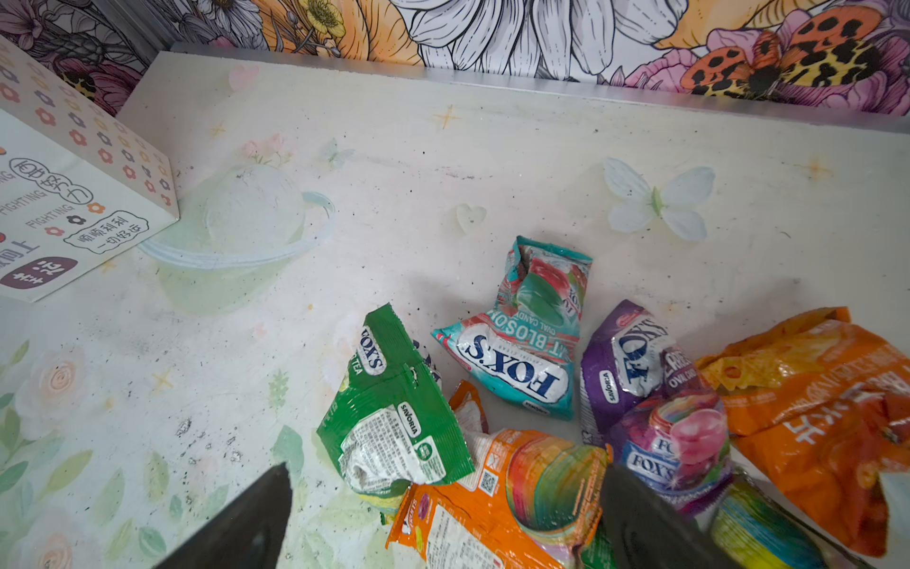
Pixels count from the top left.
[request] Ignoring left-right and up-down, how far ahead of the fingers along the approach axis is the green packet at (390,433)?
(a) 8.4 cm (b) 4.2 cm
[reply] (a) 8.4 cm
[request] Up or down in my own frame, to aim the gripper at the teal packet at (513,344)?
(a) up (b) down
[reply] (b) down
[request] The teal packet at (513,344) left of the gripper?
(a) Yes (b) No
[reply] (b) No
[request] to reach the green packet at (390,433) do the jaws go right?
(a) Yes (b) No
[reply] (b) No
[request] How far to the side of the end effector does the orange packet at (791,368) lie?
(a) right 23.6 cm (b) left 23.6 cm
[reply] (a) right 23.6 cm
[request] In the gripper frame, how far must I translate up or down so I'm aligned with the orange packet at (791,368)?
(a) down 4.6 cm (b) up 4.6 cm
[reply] (a) down 4.6 cm
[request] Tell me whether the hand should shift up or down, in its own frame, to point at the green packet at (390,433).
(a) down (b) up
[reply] (a) down
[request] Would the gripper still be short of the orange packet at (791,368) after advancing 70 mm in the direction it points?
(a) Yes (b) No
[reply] (a) Yes
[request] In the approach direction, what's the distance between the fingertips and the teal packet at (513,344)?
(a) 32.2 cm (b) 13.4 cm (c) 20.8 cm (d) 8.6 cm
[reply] (b) 13.4 cm
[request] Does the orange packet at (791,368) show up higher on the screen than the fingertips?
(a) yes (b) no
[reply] (a) yes
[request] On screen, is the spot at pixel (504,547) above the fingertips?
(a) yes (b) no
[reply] (b) no
